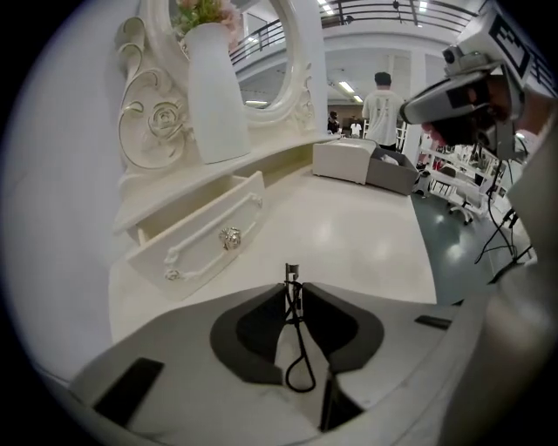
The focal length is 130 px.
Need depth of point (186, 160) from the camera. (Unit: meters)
~0.200 m
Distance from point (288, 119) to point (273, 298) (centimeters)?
~50.4 cm
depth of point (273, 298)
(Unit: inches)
~3.3 in
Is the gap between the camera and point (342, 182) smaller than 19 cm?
no
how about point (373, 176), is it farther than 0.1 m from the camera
yes
